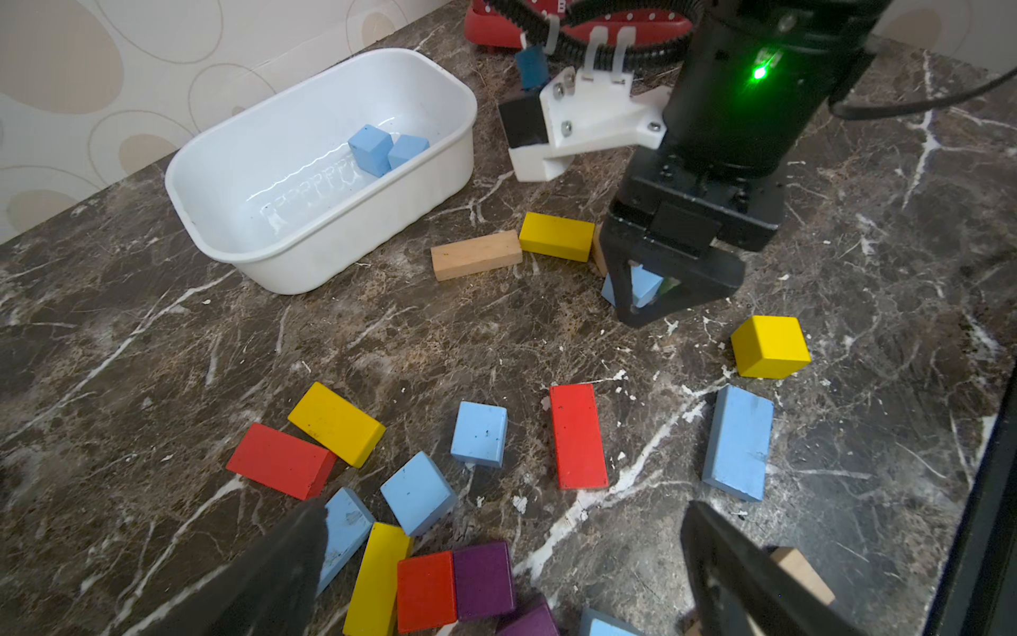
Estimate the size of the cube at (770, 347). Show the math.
Actual span ≈ 4.2 cm
Opposite edges: (763, 316), (777, 378)
Span in pixels = √((777 − 763)² + (378 − 316)²) = 64 px
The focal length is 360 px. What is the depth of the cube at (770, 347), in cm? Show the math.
Depth = focal length × actual span / span in pixels = 360 × 4.2 / 64 = 23.6 cm
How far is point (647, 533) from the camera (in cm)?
21.3
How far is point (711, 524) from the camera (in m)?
0.083
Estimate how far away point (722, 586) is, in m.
0.080
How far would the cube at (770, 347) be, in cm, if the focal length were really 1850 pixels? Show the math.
Depth = focal length × actual span / span in pixels = 1850 × 4.2 / 64 = 121.4 cm
